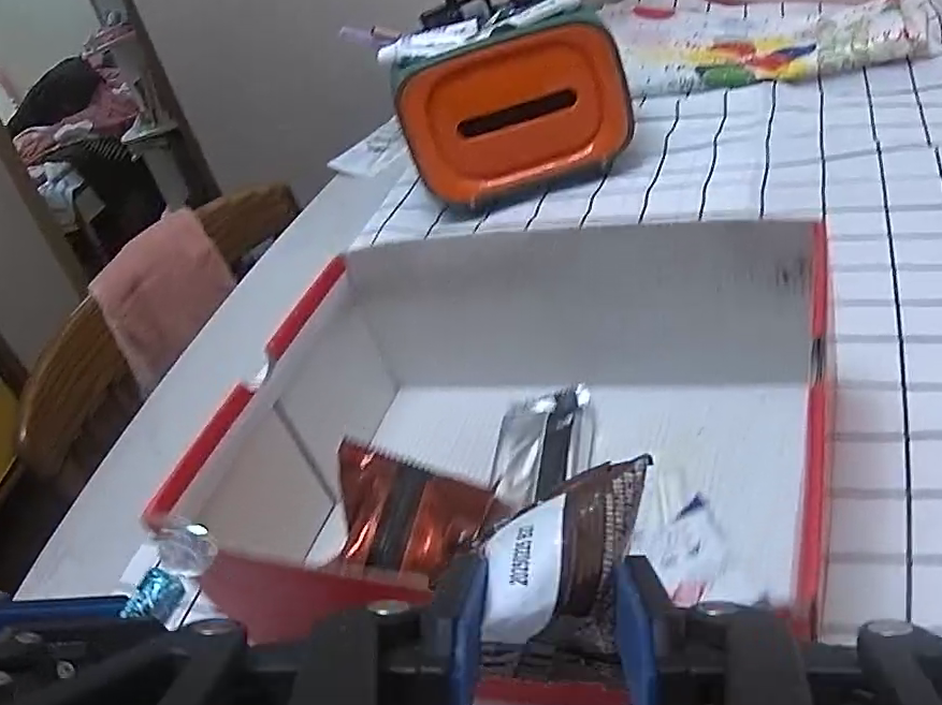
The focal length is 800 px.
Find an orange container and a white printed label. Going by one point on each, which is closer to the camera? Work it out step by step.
Orange container: at (524, 109), depth ≈ 63.3 cm
White printed label: at (524, 569), depth ≈ 13.1 cm
Depths: 13.1 < 63.3
Closer: white printed label
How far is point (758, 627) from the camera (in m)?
0.09
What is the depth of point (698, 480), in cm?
40.6
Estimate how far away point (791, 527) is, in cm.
36.7
